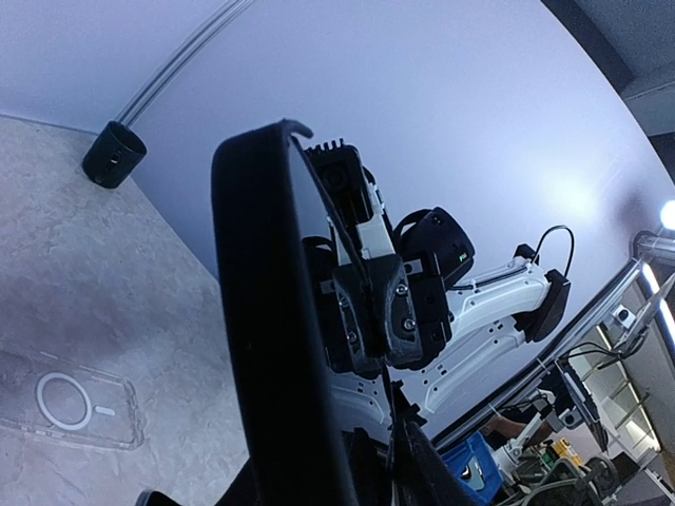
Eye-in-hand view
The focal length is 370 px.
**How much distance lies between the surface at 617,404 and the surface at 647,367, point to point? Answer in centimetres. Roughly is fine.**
roughly 91 centimetres

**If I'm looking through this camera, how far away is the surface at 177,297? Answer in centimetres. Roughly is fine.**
52 centimetres, roughly.

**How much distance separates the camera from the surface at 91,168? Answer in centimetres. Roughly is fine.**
51 centimetres from the camera.

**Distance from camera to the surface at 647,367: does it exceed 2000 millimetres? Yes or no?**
Yes

